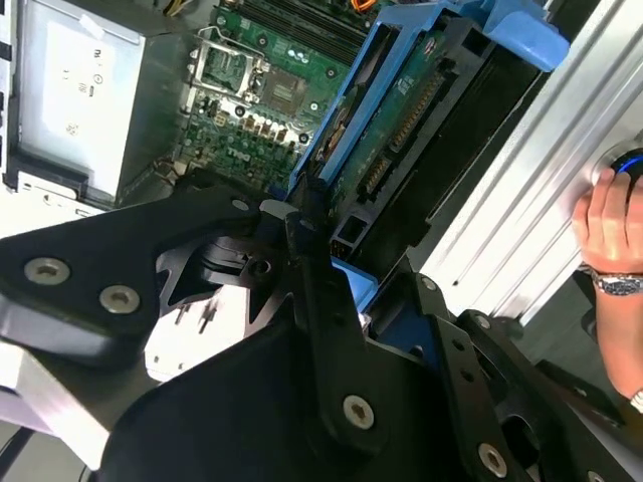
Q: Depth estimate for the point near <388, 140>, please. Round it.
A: Around 12 cm.
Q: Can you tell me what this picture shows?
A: It shows a close view of a black gripper working over the inside of an open computer, with a green circuit board, a blue plastic frame, a metal box and someone's hand on the right.
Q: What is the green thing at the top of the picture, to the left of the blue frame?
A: It is a computer circuit board.
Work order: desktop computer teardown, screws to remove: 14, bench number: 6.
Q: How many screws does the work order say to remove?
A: The work order says to remove 14 screws.
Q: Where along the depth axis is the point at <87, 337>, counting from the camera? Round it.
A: Maybe 6 cm.
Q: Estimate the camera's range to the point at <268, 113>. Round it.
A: The depth is 43 cm.
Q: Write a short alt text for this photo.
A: A black robotic gripper reaches into an open computer beside a blue plastic frame, with a person's hand at the right edge.
